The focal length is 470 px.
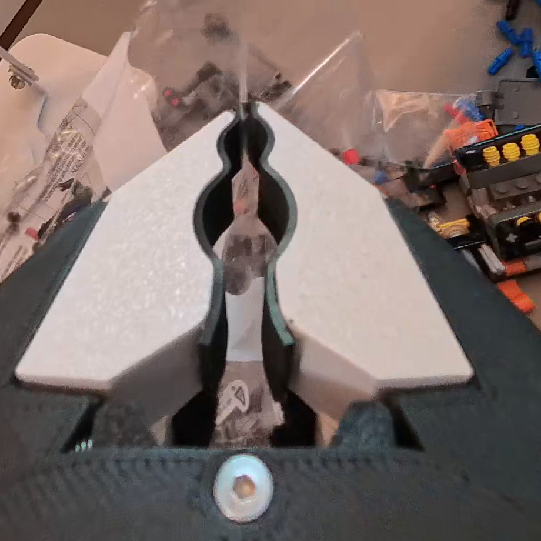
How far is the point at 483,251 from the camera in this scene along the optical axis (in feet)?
0.68

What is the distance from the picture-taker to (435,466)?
0.191 ft

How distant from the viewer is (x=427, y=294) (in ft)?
0.26

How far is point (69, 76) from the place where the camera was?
0.32m
